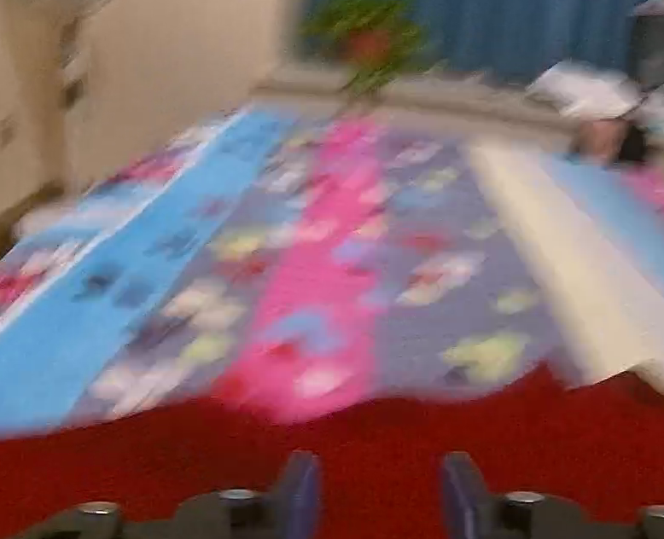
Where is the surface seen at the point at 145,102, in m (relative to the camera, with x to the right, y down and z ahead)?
(-0.600, -0.536, 1.931)

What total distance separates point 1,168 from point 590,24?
223.5 centimetres

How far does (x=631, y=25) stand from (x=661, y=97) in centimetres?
53.2

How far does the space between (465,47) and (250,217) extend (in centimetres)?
191.1

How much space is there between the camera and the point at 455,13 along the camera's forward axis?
2378 mm

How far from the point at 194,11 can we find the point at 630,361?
170.1cm

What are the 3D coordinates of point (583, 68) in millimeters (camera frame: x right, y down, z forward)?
(1010, -840, 2373)

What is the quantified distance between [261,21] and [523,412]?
169.9 cm

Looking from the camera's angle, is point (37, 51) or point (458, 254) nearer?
point (458, 254)

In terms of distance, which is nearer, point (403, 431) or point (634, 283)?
point (403, 431)

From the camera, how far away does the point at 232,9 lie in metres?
1.84

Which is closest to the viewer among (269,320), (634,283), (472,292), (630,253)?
(269,320)

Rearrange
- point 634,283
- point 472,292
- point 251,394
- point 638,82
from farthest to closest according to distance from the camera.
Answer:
point 638,82 > point 634,283 > point 472,292 > point 251,394

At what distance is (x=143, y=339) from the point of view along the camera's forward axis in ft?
1.73

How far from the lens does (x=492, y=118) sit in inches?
76.47

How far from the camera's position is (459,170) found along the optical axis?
3.961 ft

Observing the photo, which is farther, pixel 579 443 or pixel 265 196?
pixel 265 196

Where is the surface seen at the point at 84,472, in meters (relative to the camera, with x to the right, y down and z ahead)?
(-0.152, 0.119, 0.351)

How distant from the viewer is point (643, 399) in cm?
47.4

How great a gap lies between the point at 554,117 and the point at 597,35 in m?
0.72

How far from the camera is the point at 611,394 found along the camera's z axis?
48.8 cm

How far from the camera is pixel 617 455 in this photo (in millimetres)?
414

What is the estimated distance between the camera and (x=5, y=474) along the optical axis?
33.6 cm
